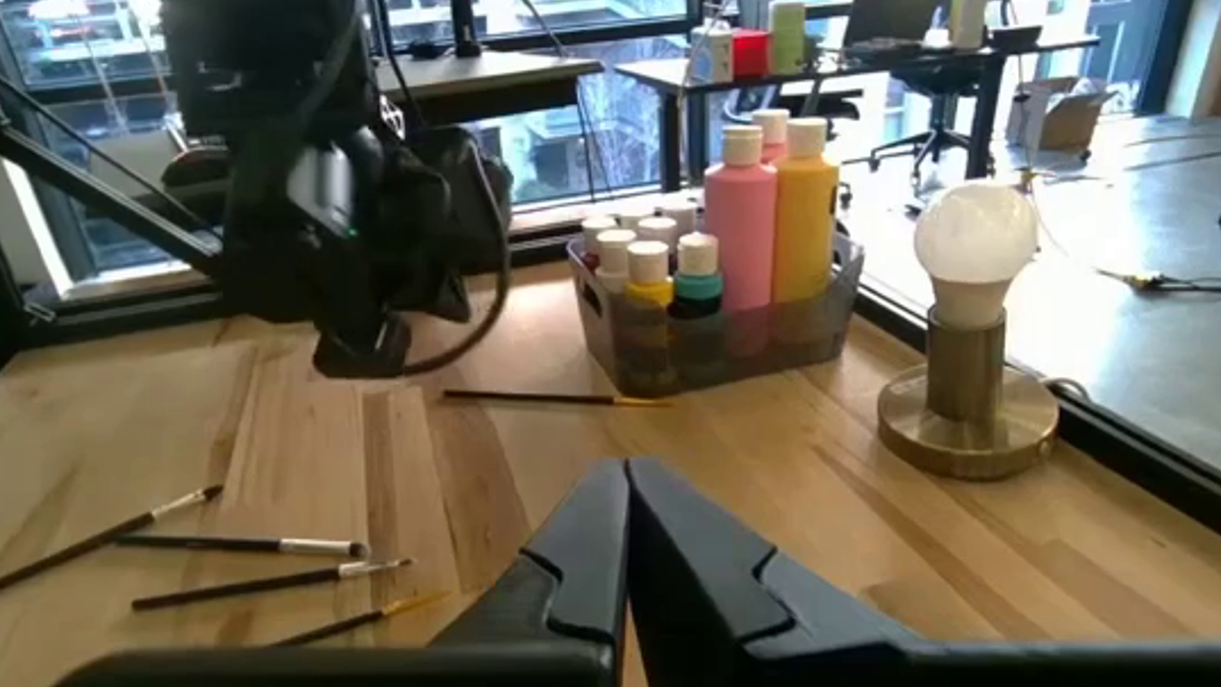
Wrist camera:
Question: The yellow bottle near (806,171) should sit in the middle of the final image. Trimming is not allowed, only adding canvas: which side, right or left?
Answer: right

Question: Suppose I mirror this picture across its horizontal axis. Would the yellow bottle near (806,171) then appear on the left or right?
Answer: right

